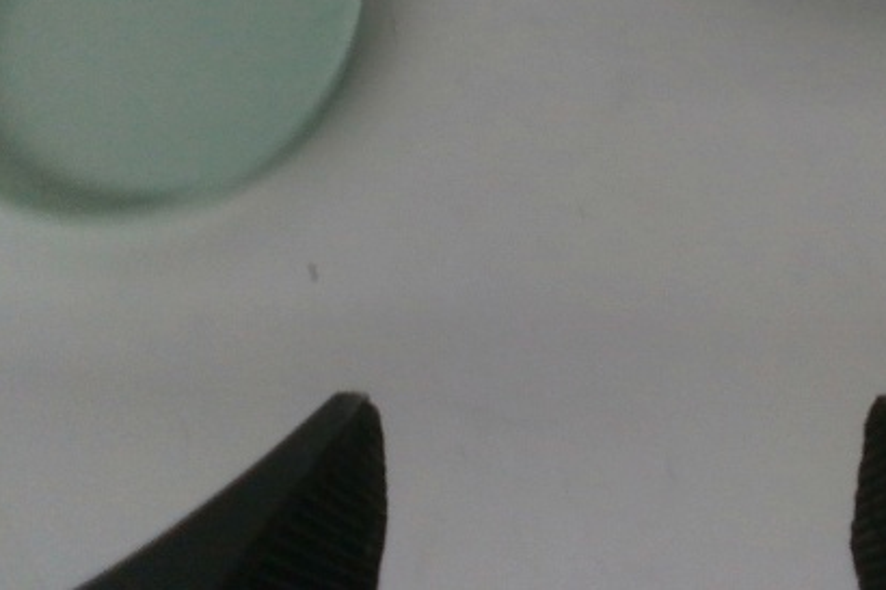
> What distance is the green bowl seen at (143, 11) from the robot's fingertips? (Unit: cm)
Around 37.2cm.
